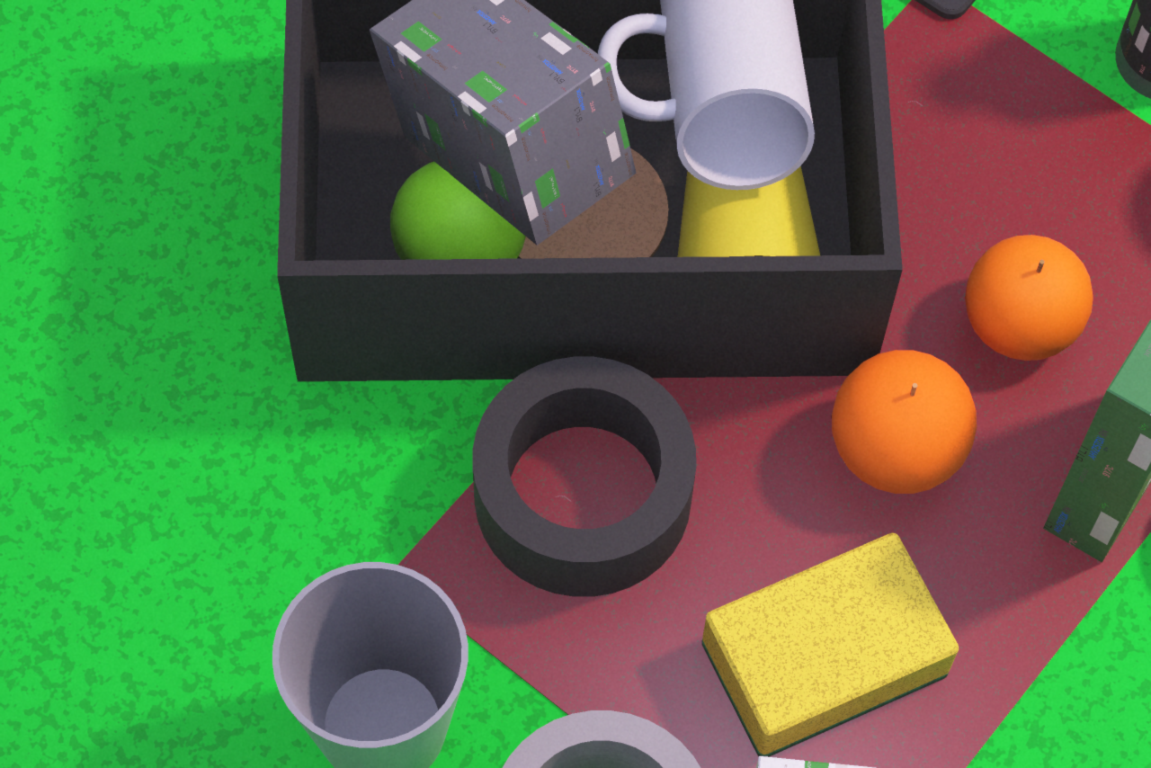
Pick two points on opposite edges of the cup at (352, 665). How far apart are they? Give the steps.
Real span: about 8.8 cm
Opposite edges: (272, 665), (467, 665)
Span in the image = 467 - 272 = 195 px
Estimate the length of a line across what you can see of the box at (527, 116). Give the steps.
Real span: about 13.8 cm
Opposite edges: (397, 10), (614, 187)
Span in the image = sqrt((614 - 397)^2 + (187 - 10)^2) = 280 px
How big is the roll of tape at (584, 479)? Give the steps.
Real span: about 12.0 cm
Opposite edges: (584, 357), (584, 596)
Span in the image = 596 - 357 = 239 px
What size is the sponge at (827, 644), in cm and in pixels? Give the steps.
Real span: about 11.0 cm
Opposite edges: (725, 690), (932, 598)
Span in the image = sqrt((932 - 725)^2 + (690 - 598)^2) = 227 px
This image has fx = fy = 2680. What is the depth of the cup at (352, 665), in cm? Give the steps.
Distance = focal length * real span / span in the image = 2680 * 8.8 / 195 = 120.9 cm
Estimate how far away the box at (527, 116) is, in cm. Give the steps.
Distance = focal length * real span / span in the image = 2680 * 13.8 / 280 = 132.1 cm
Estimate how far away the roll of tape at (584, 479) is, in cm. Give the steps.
Distance = focal length * real span / span in the image = 2680 * 12.0 / 239 = 134.6 cm
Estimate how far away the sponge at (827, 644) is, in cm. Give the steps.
Distance = focal length * real span / span in the image = 2680 * 11.0 / 227 = 129.9 cm
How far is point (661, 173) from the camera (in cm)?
144.4
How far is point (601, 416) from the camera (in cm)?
137.0
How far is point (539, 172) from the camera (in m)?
1.29
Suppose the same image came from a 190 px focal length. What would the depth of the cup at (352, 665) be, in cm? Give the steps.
Distance = focal length * real span / span in the image = 190 * 8.8 / 195 = 8.6 cm
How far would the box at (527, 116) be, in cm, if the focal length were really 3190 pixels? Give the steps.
Distance = focal length * real span / span in the image = 3190 * 13.8 / 280 = 157.2 cm
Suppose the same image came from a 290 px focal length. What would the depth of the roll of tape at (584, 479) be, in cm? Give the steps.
Distance = focal length * real span / span in the image = 290 * 12.0 / 239 = 14.6 cm
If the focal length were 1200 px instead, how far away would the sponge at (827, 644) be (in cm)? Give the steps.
Distance = focal length * real span / span in the image = 1200 * 11.0 / 227 = 58.1 cm
